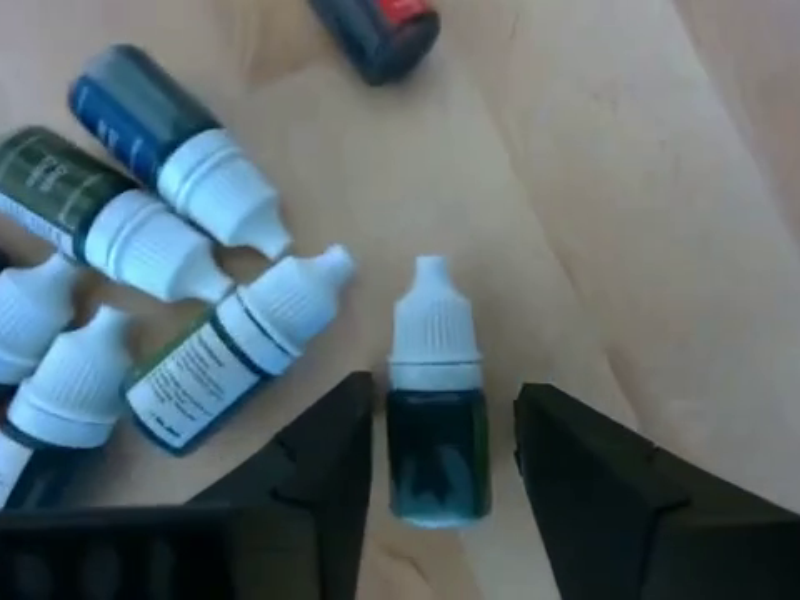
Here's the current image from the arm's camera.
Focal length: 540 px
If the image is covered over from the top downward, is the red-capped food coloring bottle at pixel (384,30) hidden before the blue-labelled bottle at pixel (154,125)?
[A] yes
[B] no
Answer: [A]
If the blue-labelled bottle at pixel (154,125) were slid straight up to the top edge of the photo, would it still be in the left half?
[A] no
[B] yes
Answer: [B]
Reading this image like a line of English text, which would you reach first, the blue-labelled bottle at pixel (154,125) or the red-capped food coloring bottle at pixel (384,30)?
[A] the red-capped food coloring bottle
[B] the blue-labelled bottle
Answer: [B]
